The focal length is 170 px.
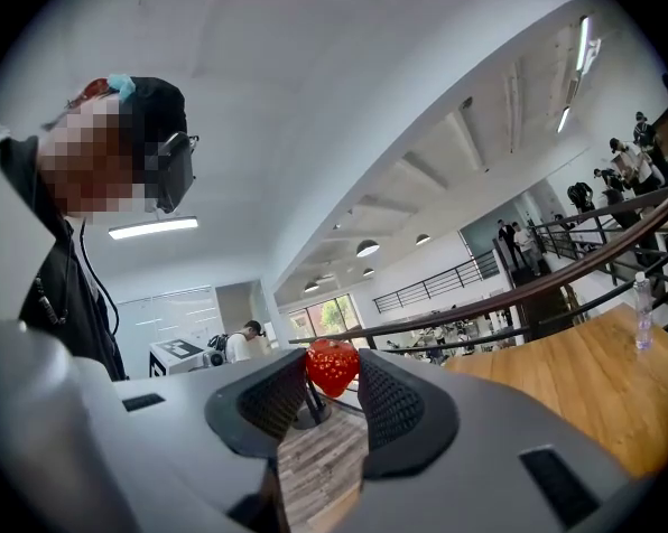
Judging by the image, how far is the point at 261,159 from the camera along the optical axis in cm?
226.9

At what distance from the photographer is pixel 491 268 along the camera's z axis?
175.17 inches

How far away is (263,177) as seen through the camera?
8.435ft

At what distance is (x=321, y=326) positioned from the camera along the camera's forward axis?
7255mm

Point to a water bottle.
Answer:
[645,323]

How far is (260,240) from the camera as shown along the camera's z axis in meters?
3.48

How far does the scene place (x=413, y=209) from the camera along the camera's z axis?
5.72 meters

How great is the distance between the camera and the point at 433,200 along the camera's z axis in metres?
5.57

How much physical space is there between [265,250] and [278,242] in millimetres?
771

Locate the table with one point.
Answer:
(580, 380)

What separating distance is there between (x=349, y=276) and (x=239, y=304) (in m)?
4.84

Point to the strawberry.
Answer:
[331,366]

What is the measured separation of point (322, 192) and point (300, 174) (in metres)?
0.59

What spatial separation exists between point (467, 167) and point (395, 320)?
697.4 centimetres

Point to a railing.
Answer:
[510,296]

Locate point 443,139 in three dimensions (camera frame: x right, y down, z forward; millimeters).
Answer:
(2499, -2934, 2961)

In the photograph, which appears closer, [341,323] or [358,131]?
[358,131]

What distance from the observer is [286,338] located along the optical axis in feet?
9.83

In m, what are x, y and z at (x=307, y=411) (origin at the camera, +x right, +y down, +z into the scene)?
(-0.366, 2.002, 1.896)

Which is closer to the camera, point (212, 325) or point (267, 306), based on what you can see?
point (212, 325)

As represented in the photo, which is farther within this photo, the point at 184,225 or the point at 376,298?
the point at 376,298
